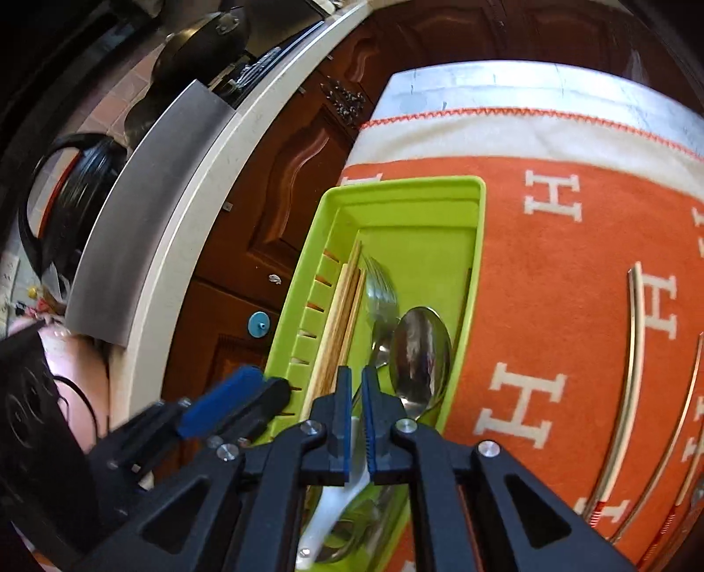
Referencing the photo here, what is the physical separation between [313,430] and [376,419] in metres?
0.021

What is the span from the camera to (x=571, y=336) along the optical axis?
119 mm

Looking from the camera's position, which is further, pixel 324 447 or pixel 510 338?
pixel 510 338

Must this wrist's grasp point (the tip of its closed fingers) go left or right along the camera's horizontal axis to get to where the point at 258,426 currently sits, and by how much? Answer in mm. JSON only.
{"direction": "left", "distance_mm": 43}

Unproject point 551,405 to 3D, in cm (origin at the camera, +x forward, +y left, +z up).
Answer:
(11.5, -11.3, -5.9)

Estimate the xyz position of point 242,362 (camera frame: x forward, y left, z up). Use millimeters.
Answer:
(349, 154, -83)

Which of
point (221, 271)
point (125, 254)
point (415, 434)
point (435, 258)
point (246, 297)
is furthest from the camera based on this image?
point (246, 297)

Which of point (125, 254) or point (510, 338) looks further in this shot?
point (125, 254)

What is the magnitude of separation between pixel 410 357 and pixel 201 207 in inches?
9.91

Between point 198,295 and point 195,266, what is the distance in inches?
1.31

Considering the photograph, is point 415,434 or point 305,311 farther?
point 305,311

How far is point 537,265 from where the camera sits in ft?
0.465

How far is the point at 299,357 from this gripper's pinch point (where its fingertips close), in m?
0.068

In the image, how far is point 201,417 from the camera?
4.66 inches

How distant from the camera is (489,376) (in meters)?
0.140

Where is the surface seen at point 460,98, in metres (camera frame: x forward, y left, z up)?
(0.217, -0.120, 0.228)

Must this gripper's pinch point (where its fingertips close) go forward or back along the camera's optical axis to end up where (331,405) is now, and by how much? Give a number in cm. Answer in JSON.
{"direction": "back", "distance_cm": 3.8}

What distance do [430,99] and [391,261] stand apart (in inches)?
8.65

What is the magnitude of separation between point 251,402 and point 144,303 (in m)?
0.209

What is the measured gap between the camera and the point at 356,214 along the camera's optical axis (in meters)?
0.205

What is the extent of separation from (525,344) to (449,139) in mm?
189

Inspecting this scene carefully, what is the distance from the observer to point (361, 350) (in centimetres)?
18.8

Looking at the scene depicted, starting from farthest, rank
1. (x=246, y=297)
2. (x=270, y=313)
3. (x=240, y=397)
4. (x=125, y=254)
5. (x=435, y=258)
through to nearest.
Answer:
(x=270, y=313), (x=246, y=297), (x=125, y=254), (x=435, y=258), (x=240, y=397)

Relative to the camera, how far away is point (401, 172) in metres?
0.220

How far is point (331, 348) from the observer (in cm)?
19.4

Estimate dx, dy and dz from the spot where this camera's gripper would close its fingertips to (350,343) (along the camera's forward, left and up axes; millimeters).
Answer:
(64, 3, 7)

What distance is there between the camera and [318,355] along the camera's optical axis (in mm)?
196
